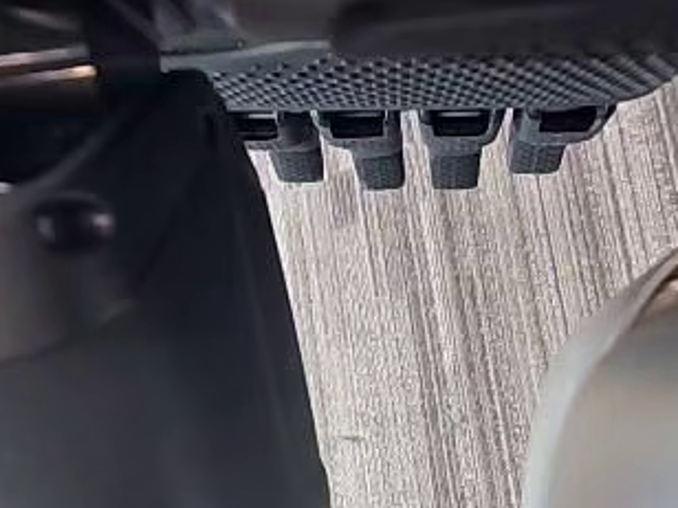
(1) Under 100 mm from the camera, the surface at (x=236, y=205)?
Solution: Yes.
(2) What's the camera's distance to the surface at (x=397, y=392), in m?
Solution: About 0.732 m.
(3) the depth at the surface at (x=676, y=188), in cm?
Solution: About 58.9 cm.
